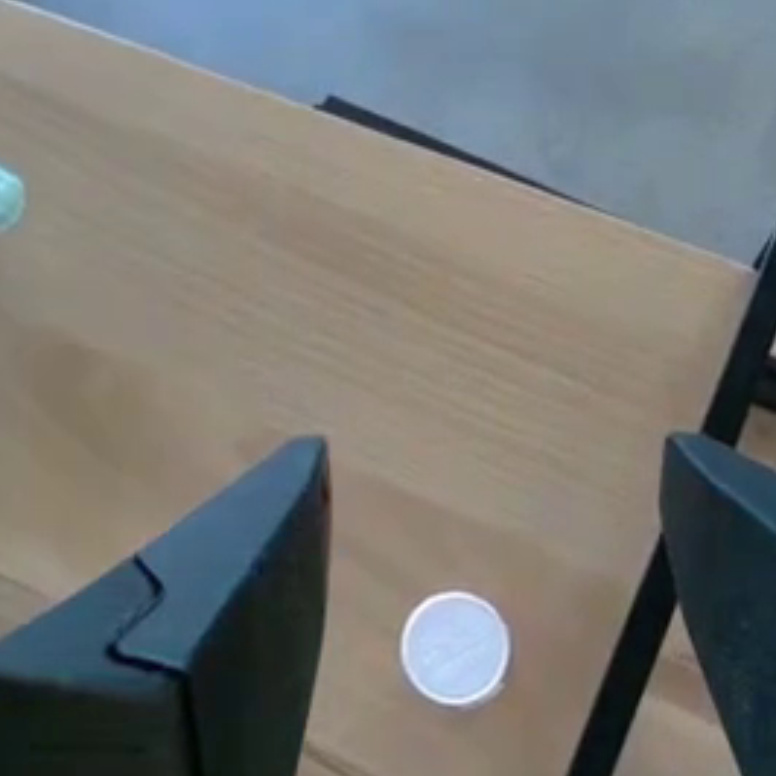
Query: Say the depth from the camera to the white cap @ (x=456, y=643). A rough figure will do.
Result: 23 cm
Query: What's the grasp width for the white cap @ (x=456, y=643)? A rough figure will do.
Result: 3 cm
